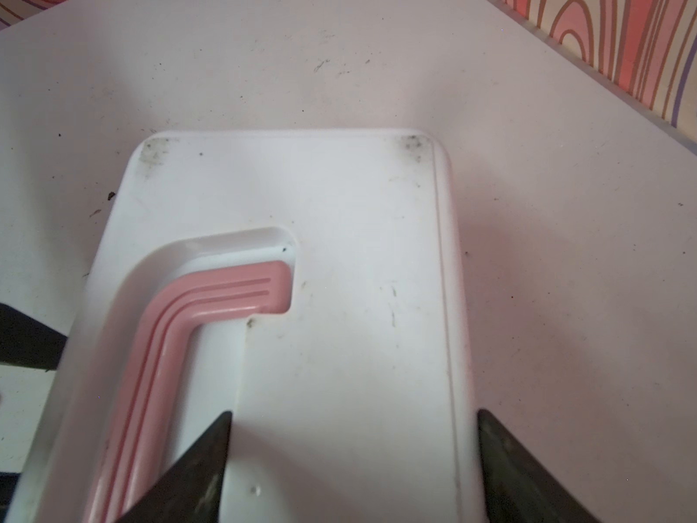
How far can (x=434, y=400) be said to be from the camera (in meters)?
0.083

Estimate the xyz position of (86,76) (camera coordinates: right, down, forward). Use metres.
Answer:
(-0.300, -0.199, 0.335)

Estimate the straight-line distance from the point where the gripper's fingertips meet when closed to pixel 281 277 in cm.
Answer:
5.2

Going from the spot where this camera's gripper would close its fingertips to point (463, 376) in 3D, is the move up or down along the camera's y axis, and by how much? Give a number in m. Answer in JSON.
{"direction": "up", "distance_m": 0.018}

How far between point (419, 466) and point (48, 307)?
1.022 feet

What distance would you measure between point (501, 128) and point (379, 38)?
168 mm

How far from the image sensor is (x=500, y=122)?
0.912ft

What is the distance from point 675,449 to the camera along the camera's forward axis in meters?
0.183

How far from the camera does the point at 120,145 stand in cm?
29.5

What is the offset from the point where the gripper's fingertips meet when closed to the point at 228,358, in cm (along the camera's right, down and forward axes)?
(-4.1, -1.9, 0.6)

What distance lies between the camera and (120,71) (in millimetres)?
333

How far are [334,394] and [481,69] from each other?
343 mm

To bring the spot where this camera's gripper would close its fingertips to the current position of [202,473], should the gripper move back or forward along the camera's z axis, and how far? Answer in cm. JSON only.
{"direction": "back", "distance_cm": 2.1}

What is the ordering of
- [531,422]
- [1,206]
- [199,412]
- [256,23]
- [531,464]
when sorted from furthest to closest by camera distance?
[256,23] → [1,206] → [531,422] → [199,412] → [531,464]

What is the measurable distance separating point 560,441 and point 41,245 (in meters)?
0.434

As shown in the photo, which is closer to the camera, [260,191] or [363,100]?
[260,191]

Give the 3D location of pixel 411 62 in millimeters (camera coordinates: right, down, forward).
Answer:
(67, -199, 311)

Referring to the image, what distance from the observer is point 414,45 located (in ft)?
1.048

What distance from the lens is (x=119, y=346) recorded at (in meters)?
0.097

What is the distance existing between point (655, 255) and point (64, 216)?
1.652 feet

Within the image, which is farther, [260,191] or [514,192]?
[514,192]

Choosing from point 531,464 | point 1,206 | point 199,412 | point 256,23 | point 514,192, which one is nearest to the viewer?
point 531,464

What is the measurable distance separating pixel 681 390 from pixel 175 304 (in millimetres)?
304

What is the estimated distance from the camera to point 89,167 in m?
0.288

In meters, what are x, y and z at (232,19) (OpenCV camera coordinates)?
(-0.140, -0.274, 0.353)

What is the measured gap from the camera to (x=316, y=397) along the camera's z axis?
85 mm
